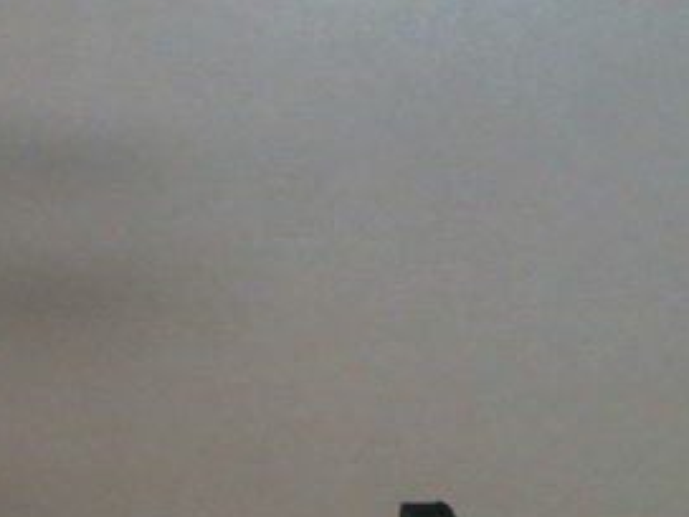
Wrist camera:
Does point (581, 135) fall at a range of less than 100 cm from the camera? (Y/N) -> Y
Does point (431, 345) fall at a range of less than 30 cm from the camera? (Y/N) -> N
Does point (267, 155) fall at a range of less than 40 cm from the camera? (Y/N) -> N
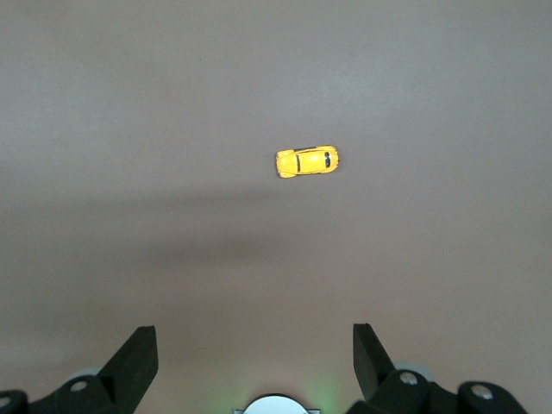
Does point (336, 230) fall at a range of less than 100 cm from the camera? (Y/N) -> Y
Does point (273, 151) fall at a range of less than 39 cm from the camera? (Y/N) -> N
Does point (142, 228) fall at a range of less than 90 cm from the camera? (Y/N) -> Y
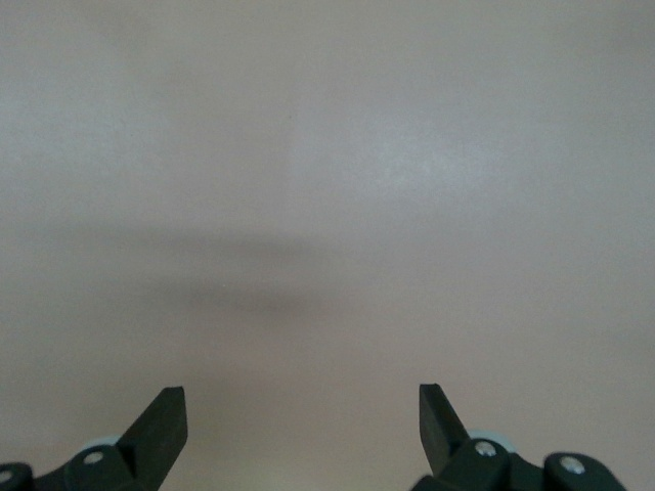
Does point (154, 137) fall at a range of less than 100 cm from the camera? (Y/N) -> Y
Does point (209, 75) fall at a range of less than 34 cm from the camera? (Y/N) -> N
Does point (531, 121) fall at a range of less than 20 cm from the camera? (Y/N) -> N
